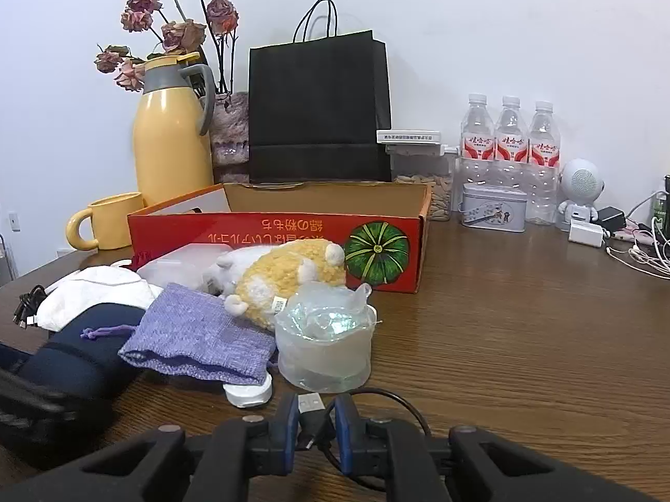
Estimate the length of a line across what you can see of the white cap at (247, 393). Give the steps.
Real size ~ 2.6 cm
Edges: (227, 398), (272, 387)
Apparent size = sqrt((272 - 227)**2 + (398 - 387)**2) = 46 px
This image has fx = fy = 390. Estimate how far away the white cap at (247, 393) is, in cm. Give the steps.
Distance from the camera = focal length * real size / apparent size = 390 * 2.6 / 46 = 22.0 cm
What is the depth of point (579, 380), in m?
0.212
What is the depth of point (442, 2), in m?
0.526
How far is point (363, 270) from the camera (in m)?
0.345
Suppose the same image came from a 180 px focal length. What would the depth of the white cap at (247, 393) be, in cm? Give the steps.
Distance from the camera = focal length * real size / apparent size = 180 * 2.6 / 46 = 10.2 cm
